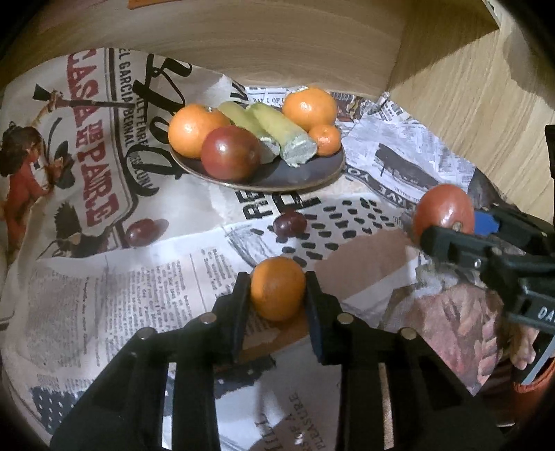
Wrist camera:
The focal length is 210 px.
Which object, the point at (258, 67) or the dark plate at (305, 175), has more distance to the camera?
The point at (258, 67).
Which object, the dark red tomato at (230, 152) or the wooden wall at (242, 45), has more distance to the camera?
The wooden wall.
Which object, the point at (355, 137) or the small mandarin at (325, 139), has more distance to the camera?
The point at (355, 137).
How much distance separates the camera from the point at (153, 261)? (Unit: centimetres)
13.1 cm.
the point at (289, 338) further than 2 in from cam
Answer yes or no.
Yes.
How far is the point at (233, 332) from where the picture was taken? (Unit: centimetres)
7.0 cm.
